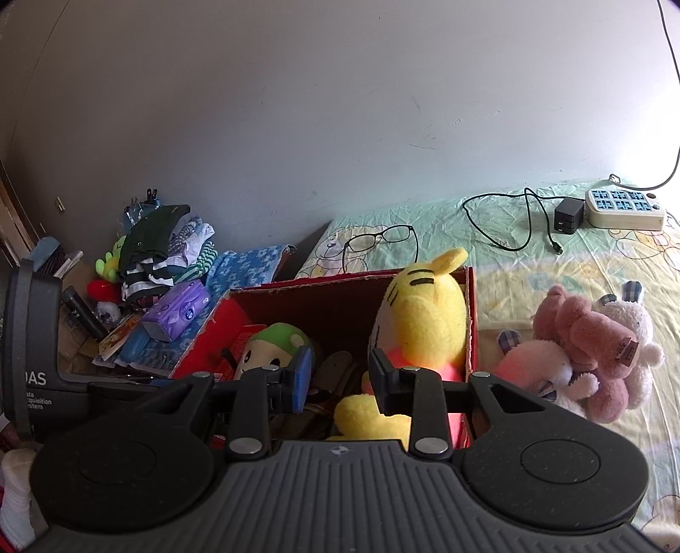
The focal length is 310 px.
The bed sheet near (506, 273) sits 42.1cm from the camera.
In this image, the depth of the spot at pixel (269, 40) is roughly 52.9cm.
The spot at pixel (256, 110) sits 64.8cm from the camera.
